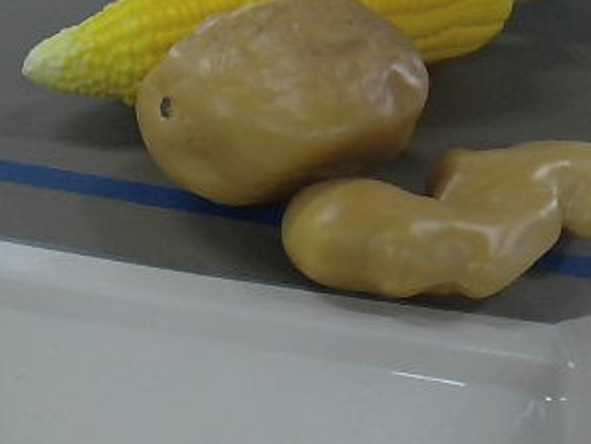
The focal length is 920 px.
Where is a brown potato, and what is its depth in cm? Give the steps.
Pixel: (284, 96)
Endpoints: (146, 140), (417, 52)
Size in pixels = sqrt((417 - 146)^2 + (140 - 52)^2) = 285 px
Actual size ≈ 8.7 cm
Depth = focal length * actual size / size in pixels = 920 * 8.7 / 285 = 28.1 cm
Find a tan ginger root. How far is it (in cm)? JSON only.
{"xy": [496, 211], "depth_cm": 27.4}
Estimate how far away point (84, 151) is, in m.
0.32
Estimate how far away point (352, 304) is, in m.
0.27
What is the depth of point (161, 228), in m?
0.29
